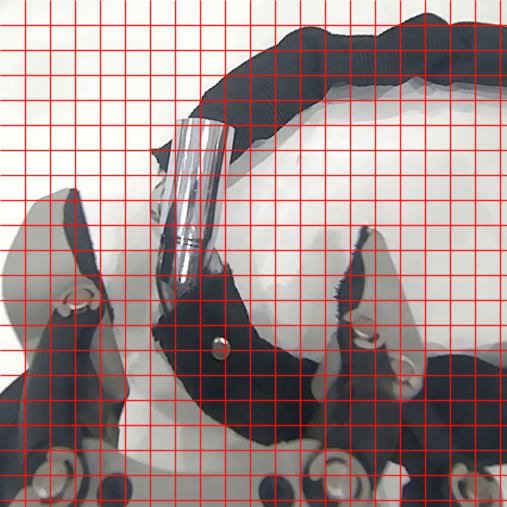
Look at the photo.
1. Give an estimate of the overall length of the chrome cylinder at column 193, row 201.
5.5 cm.
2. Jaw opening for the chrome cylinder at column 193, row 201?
1.8 cm.
